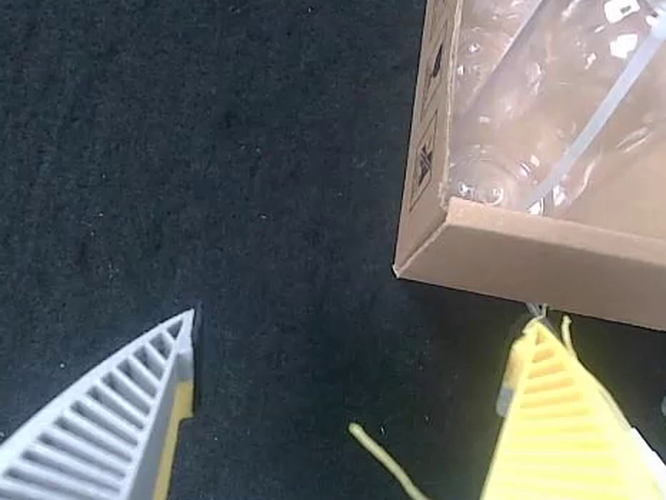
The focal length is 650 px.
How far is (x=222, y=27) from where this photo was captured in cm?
22.6

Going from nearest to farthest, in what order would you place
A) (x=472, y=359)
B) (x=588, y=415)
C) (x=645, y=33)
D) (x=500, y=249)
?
(x=588, y=415) → (x=645, y=33) → (x=500, y=249) → (x=472, y=359)

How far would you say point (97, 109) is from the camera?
0.682 ft

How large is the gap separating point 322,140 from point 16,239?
0.102 m

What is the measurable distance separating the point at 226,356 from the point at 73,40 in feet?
0.395

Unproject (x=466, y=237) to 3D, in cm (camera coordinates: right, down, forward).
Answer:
(3.2, -0.3, 16.3)

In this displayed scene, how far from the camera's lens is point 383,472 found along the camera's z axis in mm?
186

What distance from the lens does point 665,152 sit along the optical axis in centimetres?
23.9

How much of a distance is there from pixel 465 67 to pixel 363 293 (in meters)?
0.092

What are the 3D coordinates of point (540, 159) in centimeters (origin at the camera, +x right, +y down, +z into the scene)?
(7.0, -3.1, 22.8)

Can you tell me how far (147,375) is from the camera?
10.5 cm

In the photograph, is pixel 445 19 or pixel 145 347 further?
pixel 445 19

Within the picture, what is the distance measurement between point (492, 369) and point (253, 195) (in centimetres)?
9.0

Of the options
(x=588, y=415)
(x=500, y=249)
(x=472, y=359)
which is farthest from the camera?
(x=472, y=359)

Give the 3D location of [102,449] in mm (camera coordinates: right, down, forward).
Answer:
(-32, 28, 89)

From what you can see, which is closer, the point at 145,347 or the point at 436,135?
the point at 145,347

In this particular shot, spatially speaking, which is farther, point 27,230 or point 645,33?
point 27,230

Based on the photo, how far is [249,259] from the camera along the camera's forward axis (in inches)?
7.88

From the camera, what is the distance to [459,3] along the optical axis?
7.45 inches

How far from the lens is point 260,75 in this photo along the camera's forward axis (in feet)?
0.730

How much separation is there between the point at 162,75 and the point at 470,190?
0.362 ft

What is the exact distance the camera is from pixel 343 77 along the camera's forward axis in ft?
0.747

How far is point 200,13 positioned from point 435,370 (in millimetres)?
145
